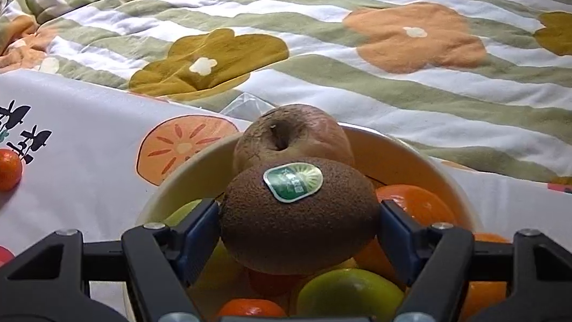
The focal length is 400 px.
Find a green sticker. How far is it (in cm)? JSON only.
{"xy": [291, 183], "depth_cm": 12.7}
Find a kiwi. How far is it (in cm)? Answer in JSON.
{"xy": [310, 233], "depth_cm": 12.0}
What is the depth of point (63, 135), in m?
0.337
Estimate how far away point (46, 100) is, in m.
0.380
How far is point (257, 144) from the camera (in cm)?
22.6
